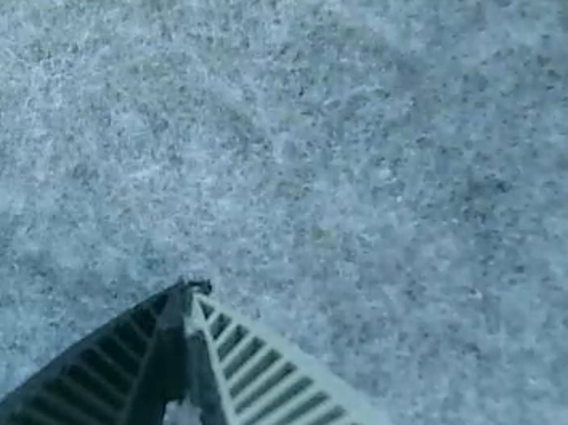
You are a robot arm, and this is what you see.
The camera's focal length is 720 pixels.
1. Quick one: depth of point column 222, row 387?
Roughly 9.8 cm.
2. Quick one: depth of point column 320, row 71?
Roughly 13.6 cm.
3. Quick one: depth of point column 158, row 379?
Roughly 11.2 cm.
